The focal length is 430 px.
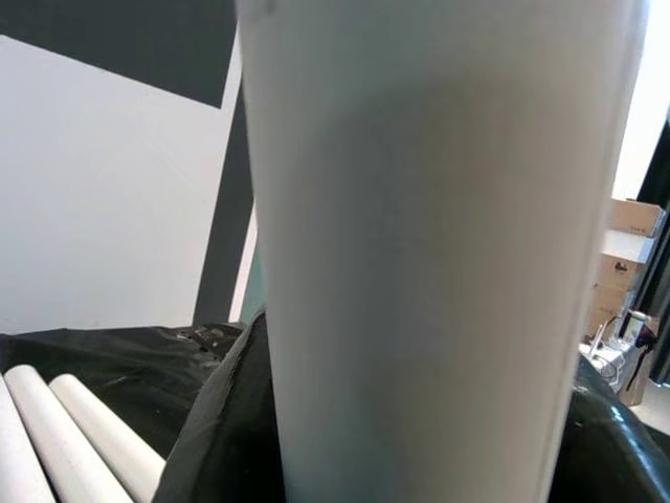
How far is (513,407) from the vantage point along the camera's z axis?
0.058 meters

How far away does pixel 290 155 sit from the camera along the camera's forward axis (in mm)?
54

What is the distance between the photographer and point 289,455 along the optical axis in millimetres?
61

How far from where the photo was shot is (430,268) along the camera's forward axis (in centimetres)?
5.0

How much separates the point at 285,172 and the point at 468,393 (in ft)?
0.122

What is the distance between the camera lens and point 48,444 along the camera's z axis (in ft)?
1.195

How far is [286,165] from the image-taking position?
0.055m

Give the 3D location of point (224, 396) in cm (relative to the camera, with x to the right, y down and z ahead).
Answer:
(-1.7, 2.1, 6.3)

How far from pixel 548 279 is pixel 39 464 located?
0.429 m

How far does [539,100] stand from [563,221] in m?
0.014

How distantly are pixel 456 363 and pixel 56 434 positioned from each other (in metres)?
0.438

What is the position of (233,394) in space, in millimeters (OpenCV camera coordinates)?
(-15, 21, 63)

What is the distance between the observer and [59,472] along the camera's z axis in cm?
34.2

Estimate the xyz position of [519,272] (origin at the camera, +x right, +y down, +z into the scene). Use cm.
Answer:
(2.2, 0.2, 5.0)

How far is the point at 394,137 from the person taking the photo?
47 mm

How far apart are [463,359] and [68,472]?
15.80 inches

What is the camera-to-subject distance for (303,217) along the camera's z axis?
2.16 inches

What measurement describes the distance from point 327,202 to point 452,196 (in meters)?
0.015
